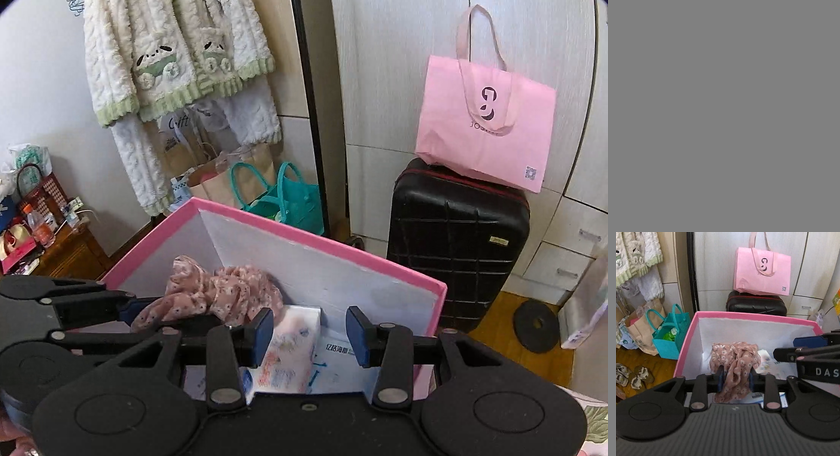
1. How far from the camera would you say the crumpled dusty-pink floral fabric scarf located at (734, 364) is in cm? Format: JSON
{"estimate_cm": 13.0}
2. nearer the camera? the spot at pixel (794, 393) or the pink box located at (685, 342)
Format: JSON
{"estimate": "spot at pixel (794, 393)"}
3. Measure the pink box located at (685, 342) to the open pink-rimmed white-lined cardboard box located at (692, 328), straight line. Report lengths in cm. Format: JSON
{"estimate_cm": 2.8}
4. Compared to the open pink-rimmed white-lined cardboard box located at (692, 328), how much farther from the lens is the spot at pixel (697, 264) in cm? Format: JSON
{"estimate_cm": 49.5}
